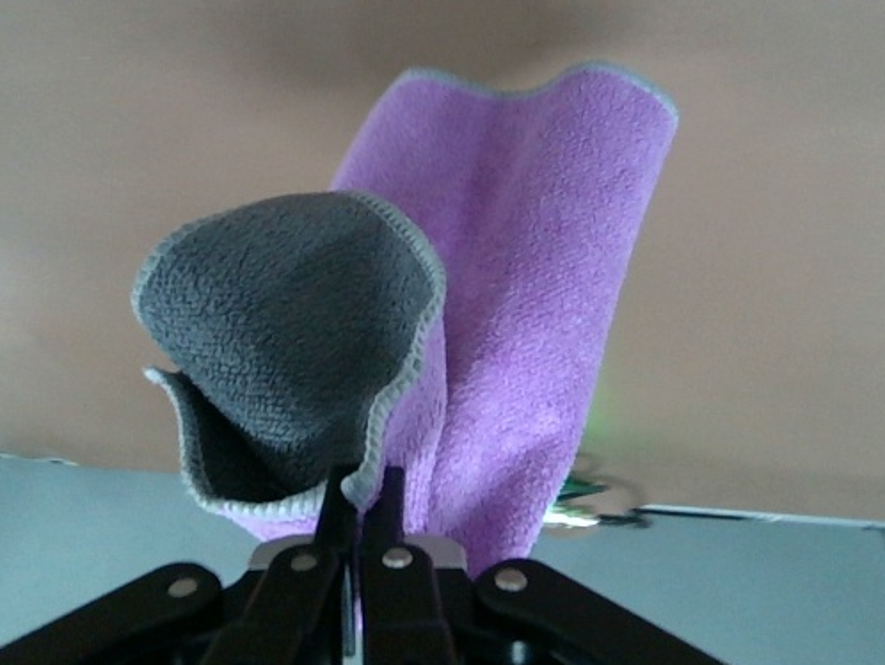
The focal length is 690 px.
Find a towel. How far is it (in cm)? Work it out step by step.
Pixel: (500, 196)
Endpoints: (189, 226), (602, 352)
Size in pixels = √((602 − 189)² + (352 − 226)²) = 432 px
Actual size ≈ 12.7 cm
Depth = focal length × actual size / size in pixels = 690 × 12.7 / 432 = 20.3 cm
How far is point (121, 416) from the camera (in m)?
0.85
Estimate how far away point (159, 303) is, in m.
0.19
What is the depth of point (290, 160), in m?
0.46
